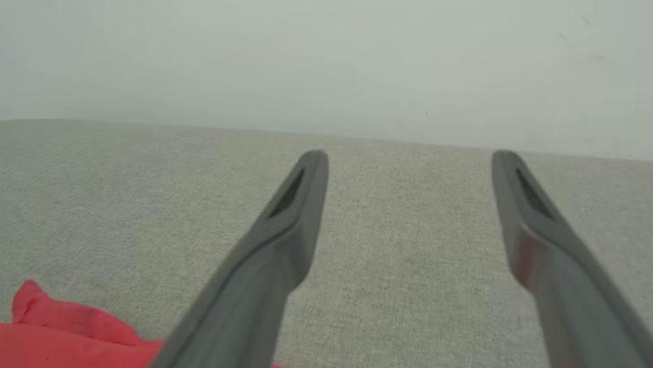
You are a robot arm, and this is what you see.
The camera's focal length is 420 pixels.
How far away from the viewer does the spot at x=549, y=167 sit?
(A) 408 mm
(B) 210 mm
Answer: (A)
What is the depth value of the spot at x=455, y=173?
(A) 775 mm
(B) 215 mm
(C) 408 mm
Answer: (C)
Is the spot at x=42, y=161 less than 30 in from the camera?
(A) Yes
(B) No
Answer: (A)
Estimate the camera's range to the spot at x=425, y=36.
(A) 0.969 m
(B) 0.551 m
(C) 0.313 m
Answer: (B)
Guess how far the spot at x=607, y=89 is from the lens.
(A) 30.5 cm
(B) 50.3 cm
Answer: (B)
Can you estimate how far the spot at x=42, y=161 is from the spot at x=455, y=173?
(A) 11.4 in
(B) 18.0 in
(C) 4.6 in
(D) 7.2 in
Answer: (B)
